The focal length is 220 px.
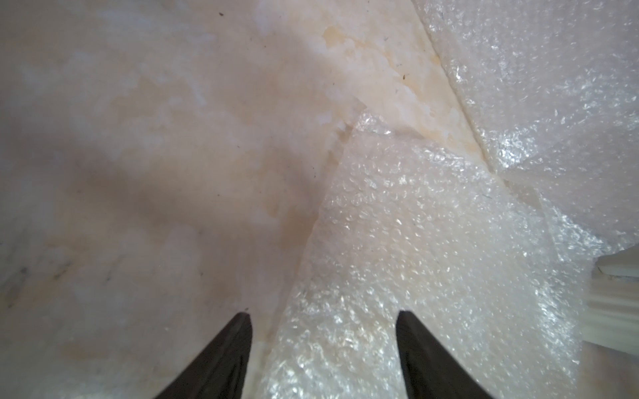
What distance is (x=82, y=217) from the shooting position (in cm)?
9.6

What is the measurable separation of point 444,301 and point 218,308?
0.158 m

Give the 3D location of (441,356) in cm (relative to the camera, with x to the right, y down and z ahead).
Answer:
(3.7, 4.6, 6.9)

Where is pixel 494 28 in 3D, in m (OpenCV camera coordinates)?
(0.160, -0.146, 0.206)

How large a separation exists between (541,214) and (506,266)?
0.218ft

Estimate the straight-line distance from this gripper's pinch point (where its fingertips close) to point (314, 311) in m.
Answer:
0.037

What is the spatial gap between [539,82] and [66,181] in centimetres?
34.0

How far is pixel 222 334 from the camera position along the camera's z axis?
0.078 m

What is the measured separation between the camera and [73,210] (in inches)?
3.77

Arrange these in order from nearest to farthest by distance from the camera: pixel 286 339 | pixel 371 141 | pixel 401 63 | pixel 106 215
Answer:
pixel 106 215 → pixel 286 339 → pixel 371 141 → pixel 401 63

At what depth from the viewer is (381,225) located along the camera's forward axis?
0.159 m

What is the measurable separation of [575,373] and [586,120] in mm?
235

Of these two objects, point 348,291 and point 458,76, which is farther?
point 458,76

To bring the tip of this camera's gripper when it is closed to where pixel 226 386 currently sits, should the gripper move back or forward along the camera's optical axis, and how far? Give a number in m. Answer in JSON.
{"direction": "back", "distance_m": 0.018}

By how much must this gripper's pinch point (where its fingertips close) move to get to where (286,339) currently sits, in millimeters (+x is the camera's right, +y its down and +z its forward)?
(-19, 22, 26)

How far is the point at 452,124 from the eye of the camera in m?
0.212

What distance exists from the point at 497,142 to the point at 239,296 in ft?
0.842

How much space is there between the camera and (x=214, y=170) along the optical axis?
0.397 ft

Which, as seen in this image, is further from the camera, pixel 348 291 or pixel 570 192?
pixel 570 192

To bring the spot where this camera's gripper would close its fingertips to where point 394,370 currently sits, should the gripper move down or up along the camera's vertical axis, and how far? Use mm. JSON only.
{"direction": "down", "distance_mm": 55}

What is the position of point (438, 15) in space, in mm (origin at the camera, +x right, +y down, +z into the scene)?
(112, -163, 213)

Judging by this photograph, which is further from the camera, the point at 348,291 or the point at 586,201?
the point at 586,201

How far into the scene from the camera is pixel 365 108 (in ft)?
0.562

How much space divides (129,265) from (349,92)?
0.163 m

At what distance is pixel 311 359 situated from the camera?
0.125 m

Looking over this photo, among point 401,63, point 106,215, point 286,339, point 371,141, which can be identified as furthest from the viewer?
point 401,63

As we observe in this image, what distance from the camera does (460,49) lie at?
8.45 inches
